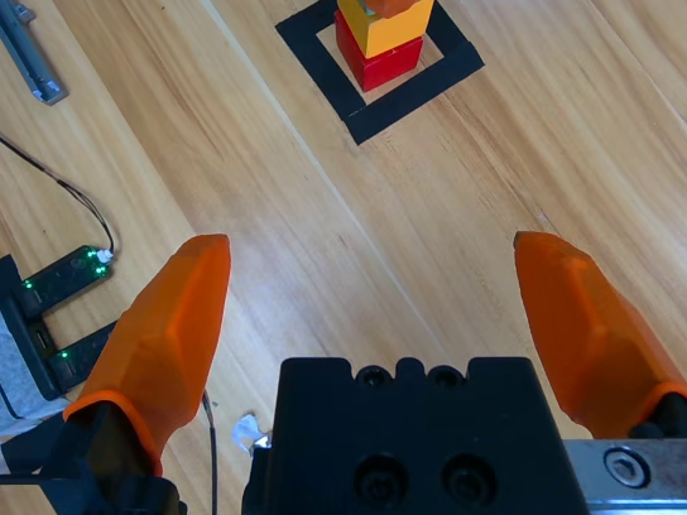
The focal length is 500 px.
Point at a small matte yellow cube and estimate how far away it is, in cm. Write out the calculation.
Pixel: (376, 35)
Endpoints: (340, 9), (425, 31)
Span in pixels = √((425 - 340)² + (31 - 9)²) = 88 px
True span ≈ 5.1 cm
Distance = focal length × true span / span in pixels = 500 × 5.1 / 88 = 29.0 cm
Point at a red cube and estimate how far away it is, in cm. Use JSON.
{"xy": [374, 72], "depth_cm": 30.9}
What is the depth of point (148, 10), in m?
0.339
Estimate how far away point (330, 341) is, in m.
0.310
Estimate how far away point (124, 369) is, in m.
0.088
